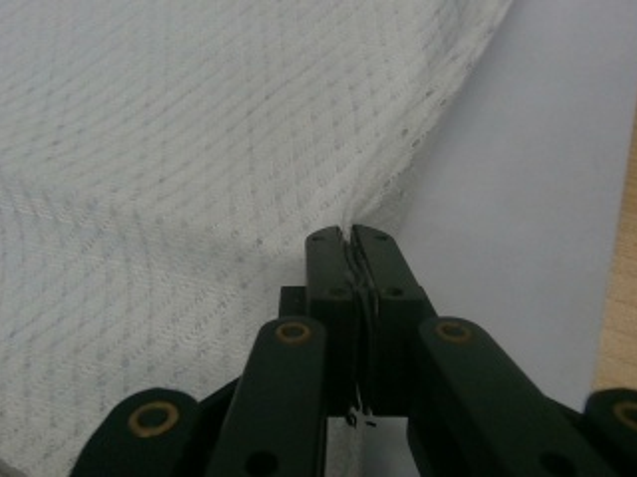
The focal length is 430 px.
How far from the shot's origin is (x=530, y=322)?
0.442ft

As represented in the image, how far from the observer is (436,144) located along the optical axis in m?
0.143

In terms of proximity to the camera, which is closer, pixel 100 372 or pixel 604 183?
pixel 100 372

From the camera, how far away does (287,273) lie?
0.387 ft

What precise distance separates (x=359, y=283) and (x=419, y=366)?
0.023 meters

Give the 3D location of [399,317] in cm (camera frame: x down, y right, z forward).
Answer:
(1.4, 1.4, 7.7)

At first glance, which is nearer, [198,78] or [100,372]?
[100,372]

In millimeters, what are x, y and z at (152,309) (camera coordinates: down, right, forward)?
(19, -44, 113)

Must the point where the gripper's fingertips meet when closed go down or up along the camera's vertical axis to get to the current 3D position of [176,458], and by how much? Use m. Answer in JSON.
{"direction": "down", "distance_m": 0.019}

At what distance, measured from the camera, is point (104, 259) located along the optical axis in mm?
123

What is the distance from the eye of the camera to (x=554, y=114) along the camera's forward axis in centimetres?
15.4

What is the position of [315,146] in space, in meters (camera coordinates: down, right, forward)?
(-0.029, -0.001, 0.136)

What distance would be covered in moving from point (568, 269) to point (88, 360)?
0.143m

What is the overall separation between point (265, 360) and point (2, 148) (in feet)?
0.456

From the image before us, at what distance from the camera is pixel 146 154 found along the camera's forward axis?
0.147 metres

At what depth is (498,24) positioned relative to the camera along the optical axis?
0.159m

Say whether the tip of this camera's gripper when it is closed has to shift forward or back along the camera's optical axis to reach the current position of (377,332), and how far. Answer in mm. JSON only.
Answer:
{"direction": "back", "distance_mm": 36}

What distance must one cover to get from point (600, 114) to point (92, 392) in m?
0.182

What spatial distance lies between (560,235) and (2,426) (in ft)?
0.537

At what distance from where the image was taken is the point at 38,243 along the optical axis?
0.449 ft

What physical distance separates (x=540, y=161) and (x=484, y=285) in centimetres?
4.9

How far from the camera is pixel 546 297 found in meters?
0.137

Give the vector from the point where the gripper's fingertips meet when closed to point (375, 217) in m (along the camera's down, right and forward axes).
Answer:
(-0.013, 0.010, 0.017)

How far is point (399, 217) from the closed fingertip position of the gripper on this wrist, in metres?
0.029
